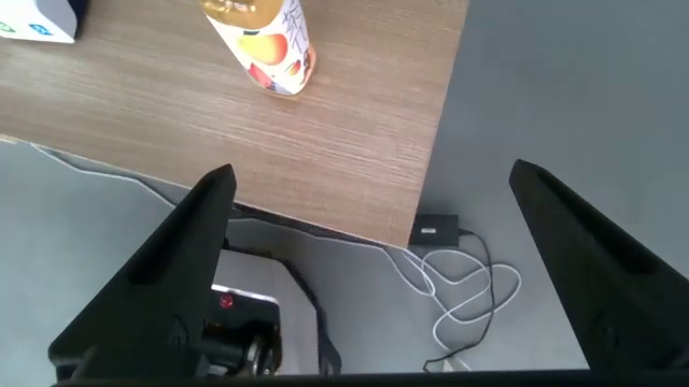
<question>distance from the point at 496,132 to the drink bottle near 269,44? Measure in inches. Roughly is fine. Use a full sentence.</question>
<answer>From the point at 496,132 to the drink bottle near 269,44 it is 38 inches.</answer>
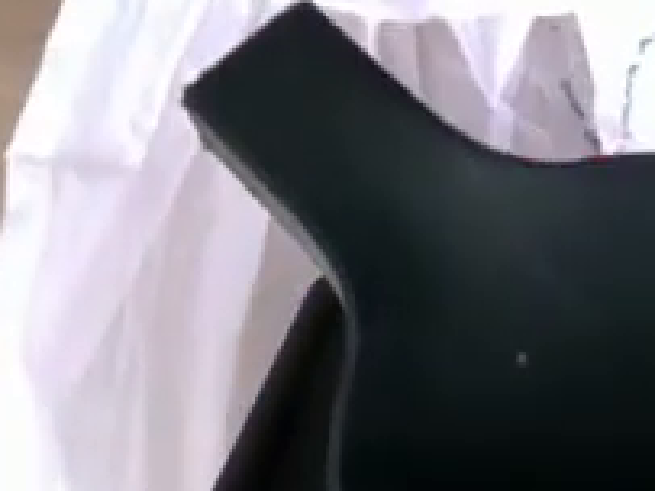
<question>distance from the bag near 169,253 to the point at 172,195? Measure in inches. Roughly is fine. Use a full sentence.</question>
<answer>From the bag near 169,253 to the point at 172,195 it is 1 inch.</answer>
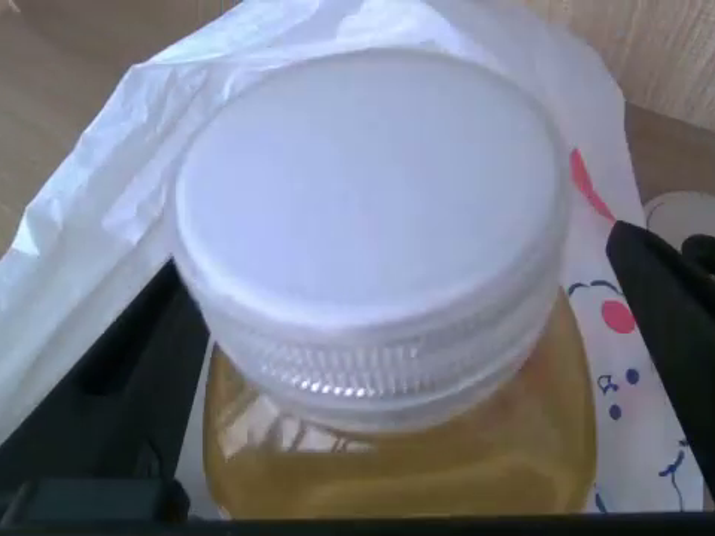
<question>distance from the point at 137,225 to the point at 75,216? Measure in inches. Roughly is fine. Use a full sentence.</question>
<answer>From the point at 137,225 to the point at 75,216 it is 1 inch.</answer>
